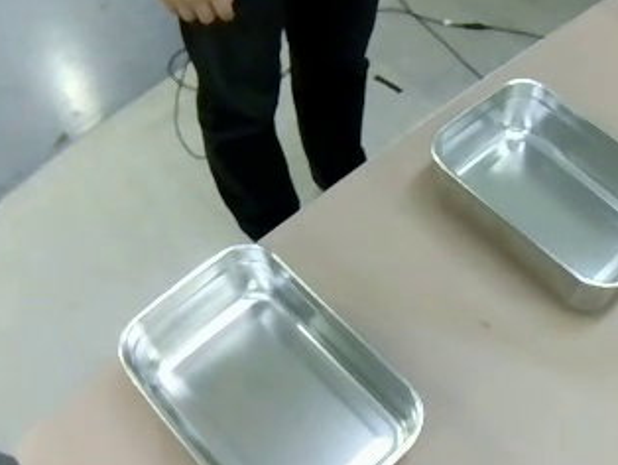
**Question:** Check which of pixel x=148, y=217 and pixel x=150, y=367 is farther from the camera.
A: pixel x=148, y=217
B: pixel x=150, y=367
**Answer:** A: pixel x=148, y=217

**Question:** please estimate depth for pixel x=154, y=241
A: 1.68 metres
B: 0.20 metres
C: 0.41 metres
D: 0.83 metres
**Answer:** A: 1.68 metres

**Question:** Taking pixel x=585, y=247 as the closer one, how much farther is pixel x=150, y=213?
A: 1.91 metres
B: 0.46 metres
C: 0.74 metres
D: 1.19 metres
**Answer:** D: 1.19 metres

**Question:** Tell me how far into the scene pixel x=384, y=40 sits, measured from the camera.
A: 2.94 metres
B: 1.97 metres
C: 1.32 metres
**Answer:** B: 1.97 metres

